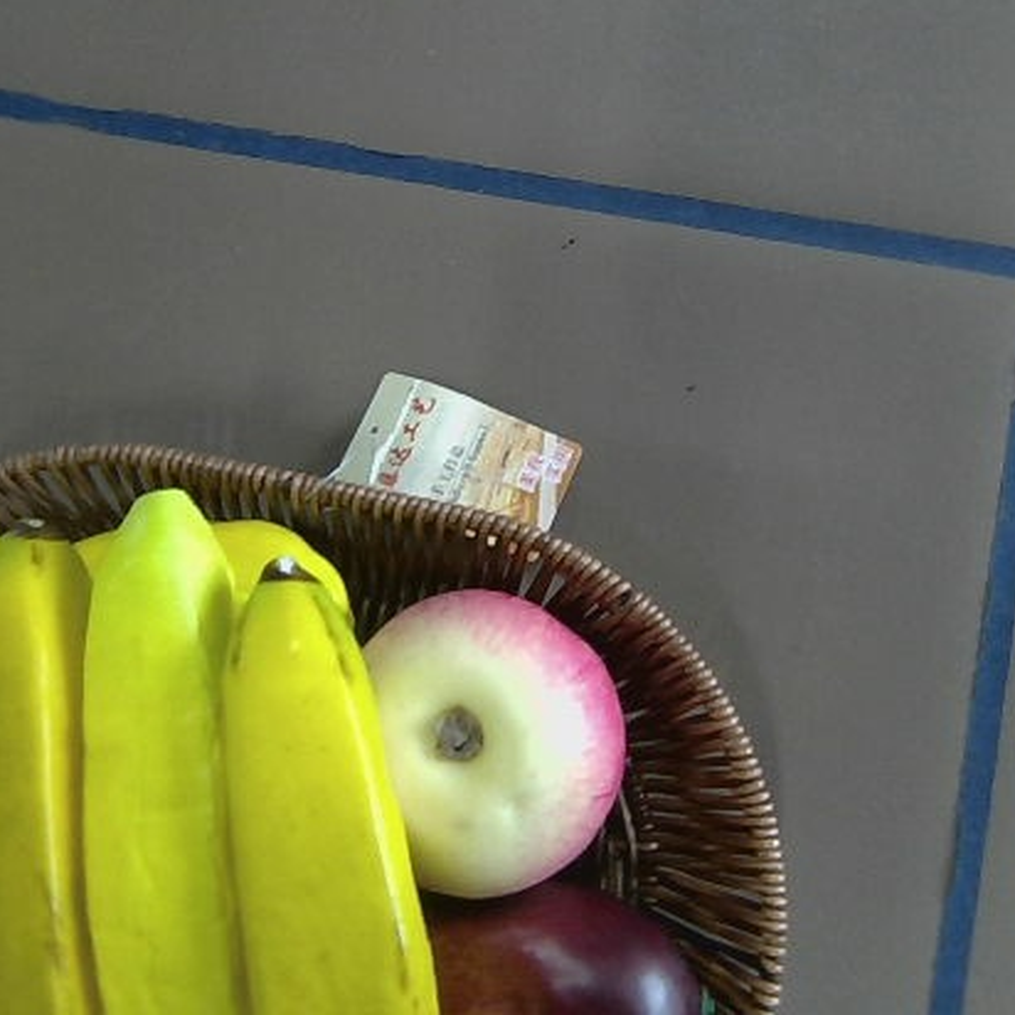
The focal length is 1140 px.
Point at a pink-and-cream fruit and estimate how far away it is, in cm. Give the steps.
Pixel: (496, 742)
Edge pixels: (469, 590), (541, 881)
Span in the image = √((541 − 469)² + (881 − 590)²) = 300 px
Real span ≈ 7.9 cm
Depth = focal length × real span ÷ span in the image = 1140 × 7.9 ÷ 300 = 30.0 cm
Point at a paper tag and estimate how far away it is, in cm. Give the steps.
Pixel: (454, 452)
Edge pixels: (361, 426), (572, 476)
Span in the image = √((572 − 361)² + (476 − 426)²) = 217 px
Real span ≈ 7.2 cm
Depth = focal length × real span ÷ span in the image = 1140 × 7.2 ÷ 217 = 37.8 cm
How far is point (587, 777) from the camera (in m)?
0.30
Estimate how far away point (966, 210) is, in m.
0.38
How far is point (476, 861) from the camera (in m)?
0.29
